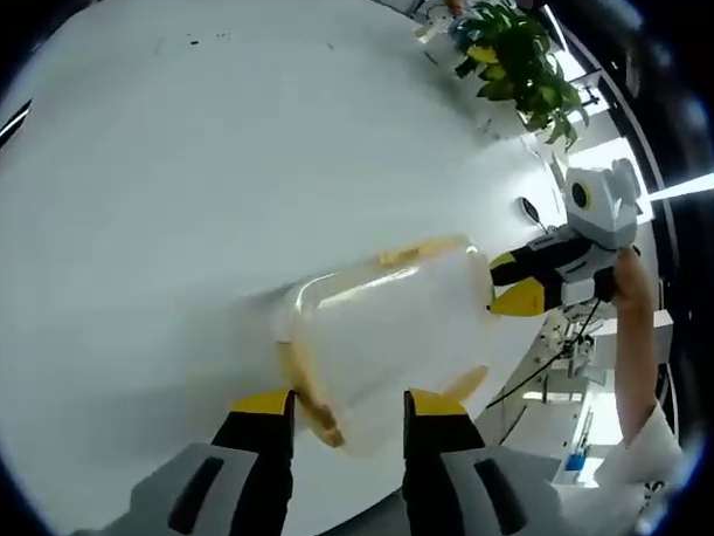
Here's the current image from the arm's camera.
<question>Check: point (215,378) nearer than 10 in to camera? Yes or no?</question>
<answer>yes</answer>
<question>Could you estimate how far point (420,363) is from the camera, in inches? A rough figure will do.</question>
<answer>9 in</answer>
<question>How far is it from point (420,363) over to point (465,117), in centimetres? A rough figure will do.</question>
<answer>48 cm</answer>
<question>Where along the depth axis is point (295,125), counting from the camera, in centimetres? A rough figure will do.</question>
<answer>20 cm</answer>
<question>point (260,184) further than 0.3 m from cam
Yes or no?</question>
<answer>no</answer>
